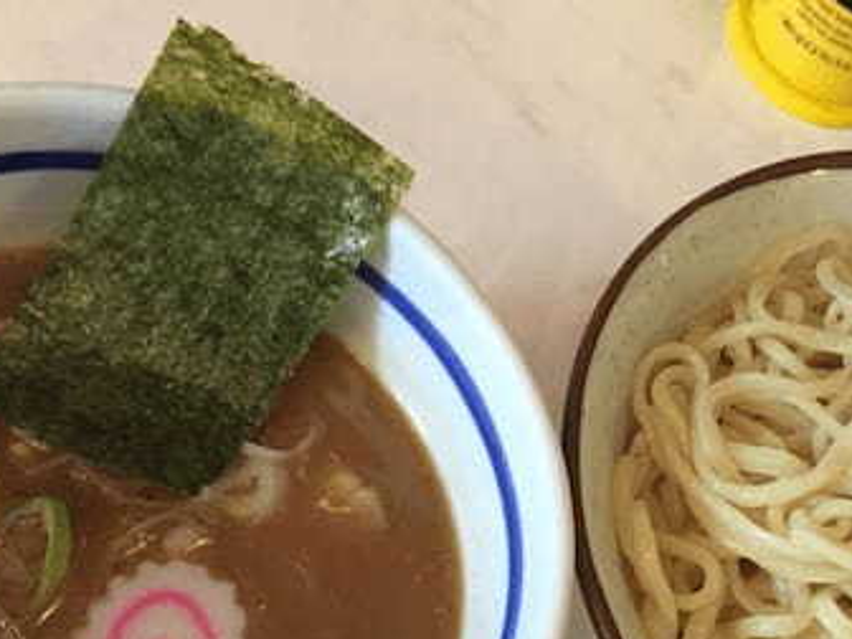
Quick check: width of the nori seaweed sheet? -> 2.1 in
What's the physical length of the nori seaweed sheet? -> 3.5 in
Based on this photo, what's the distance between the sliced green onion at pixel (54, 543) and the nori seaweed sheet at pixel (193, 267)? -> 2.5 in
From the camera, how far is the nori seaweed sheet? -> 20.8 in
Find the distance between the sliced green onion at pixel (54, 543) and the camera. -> 20.3 in
